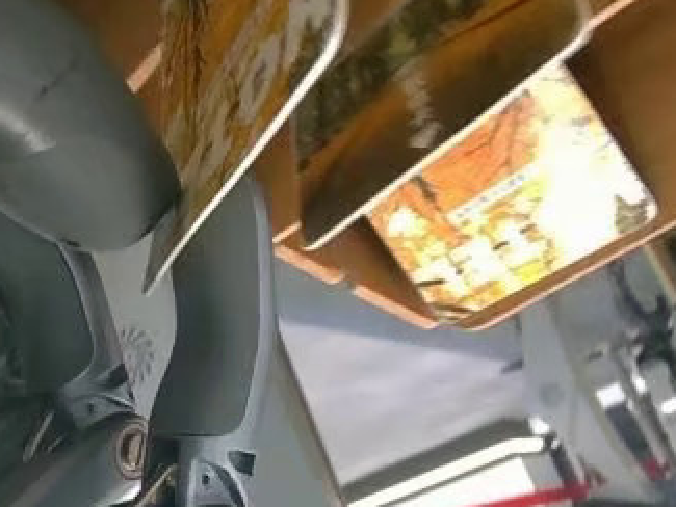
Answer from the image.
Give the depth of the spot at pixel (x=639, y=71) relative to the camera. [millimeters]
212 mm
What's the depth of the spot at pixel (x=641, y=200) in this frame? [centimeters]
20.2 cm
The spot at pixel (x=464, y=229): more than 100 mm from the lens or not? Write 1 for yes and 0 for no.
1
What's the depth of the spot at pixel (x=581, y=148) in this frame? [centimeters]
19.9 cm
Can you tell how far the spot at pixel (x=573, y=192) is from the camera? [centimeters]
20.3 cm
